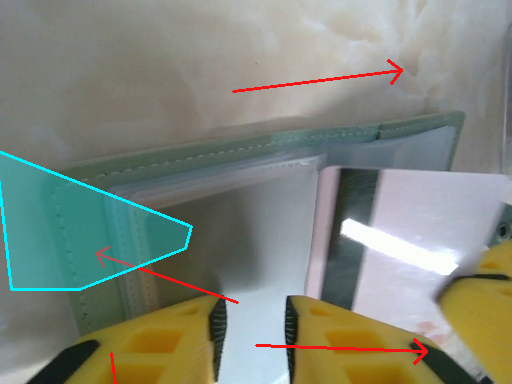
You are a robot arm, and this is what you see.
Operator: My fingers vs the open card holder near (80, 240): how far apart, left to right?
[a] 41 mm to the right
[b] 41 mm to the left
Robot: [b] 41 mm to the left
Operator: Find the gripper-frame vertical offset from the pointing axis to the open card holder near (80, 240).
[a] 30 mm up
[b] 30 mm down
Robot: [a] 30 mm up
